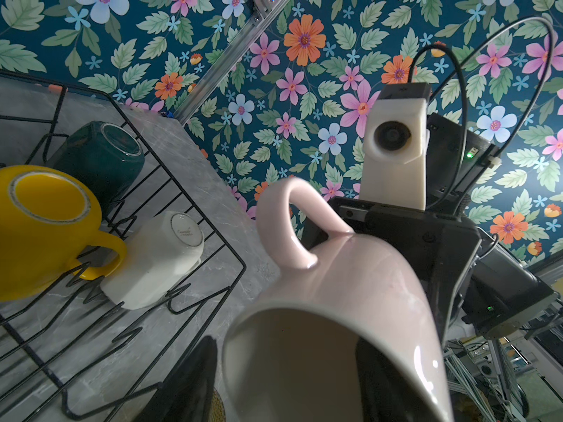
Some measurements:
If you covered the half of the photo that does show the dark green mug located at x=100, y=157, which half would stay visible, right or left?
=> right
Which word wrongly describes where the white mug located at x=158, y=259 is relative to the yellow mug located at x=30, y=226, right or left?
=> left
Is pulling the white mug located at x=158, y=259 to the right in the photo a way to move it away from the yellow mug located at x=30, y=226?
=> yes
Viewed upside down, would the dark green mug located at x=100, y=157 look higher in the photo than the white mug located at x=158, y=259?
=> no
Suppose a hand presses on the camera-view left side of the dark green mug located at x=100, y=157 and shoves it sideways; will the dark green mug located at x=100, y=157 go away from the gripper or toward the gripper?
=> toward the gripper
